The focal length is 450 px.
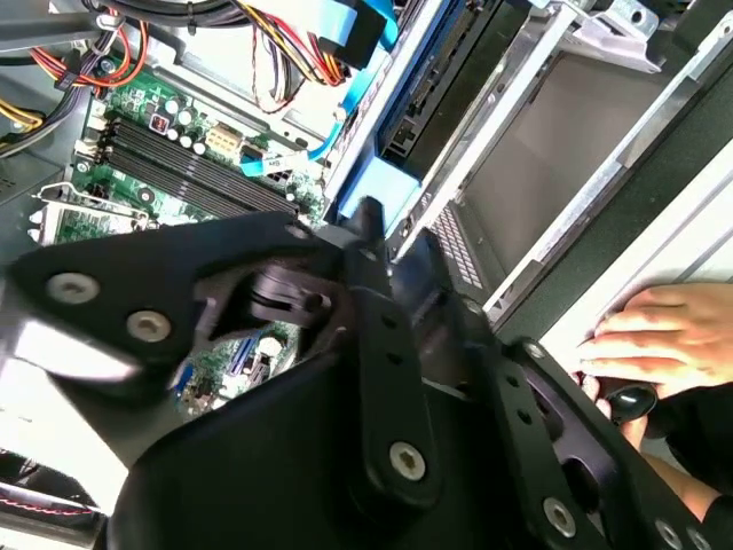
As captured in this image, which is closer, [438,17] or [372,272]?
[372,272]

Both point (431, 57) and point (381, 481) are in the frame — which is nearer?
point (381, 481)

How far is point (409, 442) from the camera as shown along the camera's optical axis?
6.8 centimetres

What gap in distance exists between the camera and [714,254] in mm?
367

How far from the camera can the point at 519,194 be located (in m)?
0.251

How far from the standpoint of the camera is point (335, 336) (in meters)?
0.095

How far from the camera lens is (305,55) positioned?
0.229 meters

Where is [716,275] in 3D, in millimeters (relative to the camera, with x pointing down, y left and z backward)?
(2, -295, -377)

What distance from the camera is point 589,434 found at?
10.0 centimetres

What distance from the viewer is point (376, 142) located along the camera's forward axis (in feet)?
0.547

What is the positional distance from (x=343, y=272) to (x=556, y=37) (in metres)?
0.107

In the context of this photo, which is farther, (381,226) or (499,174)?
(499,174)

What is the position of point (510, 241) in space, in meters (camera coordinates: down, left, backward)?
(-0.016, -0.075, -0.234)

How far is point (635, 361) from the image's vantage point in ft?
1.206

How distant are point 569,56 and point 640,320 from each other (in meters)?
0.230

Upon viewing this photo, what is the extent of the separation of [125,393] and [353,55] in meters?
0.087

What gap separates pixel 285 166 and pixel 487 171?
0.138m

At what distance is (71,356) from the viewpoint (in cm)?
6.2

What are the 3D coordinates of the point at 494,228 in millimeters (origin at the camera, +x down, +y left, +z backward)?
(-25, -74, -259)

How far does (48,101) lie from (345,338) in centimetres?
31.3

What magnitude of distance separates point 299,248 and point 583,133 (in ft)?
0.550

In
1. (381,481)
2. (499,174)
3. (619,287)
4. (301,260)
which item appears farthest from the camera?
(619,287)

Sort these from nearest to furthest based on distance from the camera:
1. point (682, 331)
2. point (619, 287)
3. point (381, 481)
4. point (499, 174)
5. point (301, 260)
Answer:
point (381, 481) → point (301, 260) → point (499, 174) → point (682, 331) → point (619, 287)
